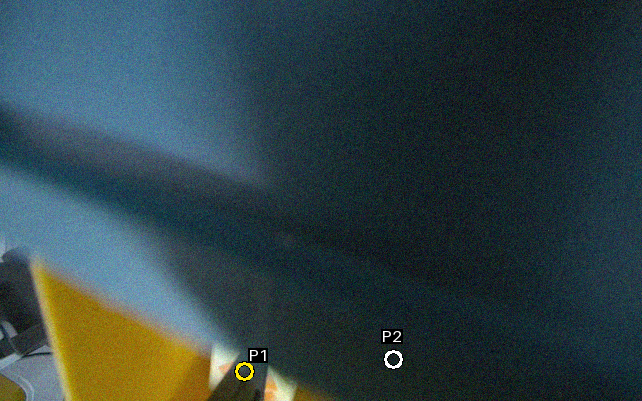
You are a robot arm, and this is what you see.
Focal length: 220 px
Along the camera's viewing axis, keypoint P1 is 0.072 m out.
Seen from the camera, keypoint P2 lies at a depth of 0.077 m.
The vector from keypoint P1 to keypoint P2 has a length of 0.050 m.
